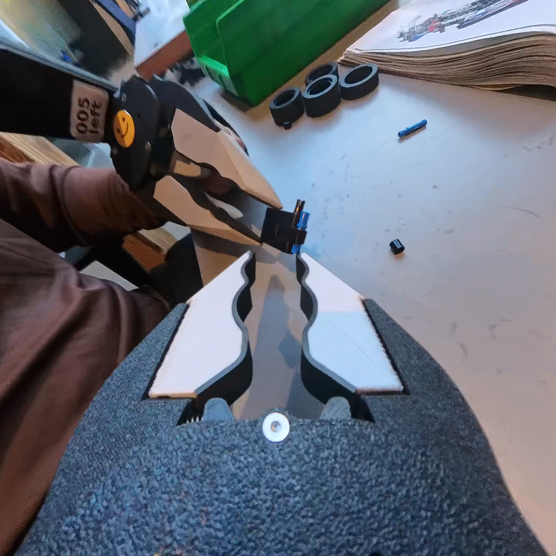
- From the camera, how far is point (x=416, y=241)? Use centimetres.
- Roughly 17 cm.
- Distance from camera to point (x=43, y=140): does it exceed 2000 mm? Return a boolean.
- False
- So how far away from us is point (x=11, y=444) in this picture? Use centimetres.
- Point (x=11, y=444) sits about 17 cm away.
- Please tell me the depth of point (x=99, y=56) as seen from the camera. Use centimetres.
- It's roughly 389 cm from the lens.
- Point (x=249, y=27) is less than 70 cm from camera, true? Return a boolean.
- True
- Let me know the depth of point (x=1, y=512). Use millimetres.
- It's about 154 mm away.
